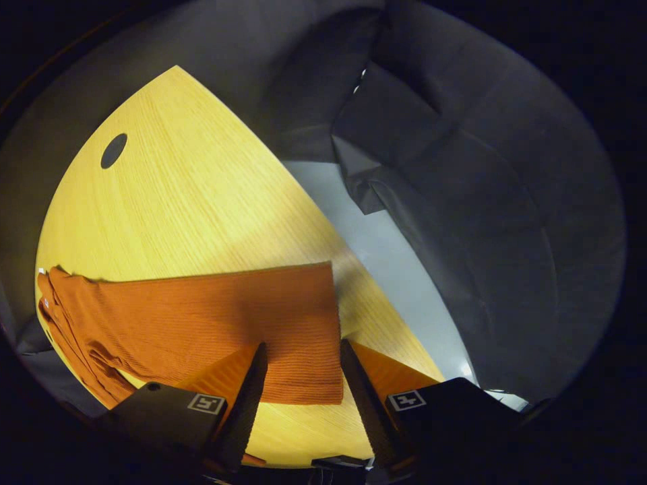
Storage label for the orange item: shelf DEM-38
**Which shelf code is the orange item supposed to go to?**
The orange item should go to shelf DEM-38.

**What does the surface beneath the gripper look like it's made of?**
Light, yellowish wood

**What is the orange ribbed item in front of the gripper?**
A ribbed piece of fabric

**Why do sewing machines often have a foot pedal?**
It lets the user control the sewing speed while keeping both hands free to guide the fabric.

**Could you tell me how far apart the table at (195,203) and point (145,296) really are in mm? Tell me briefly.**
Around 91 millimeters, point to point.

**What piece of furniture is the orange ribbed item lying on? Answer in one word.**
Table

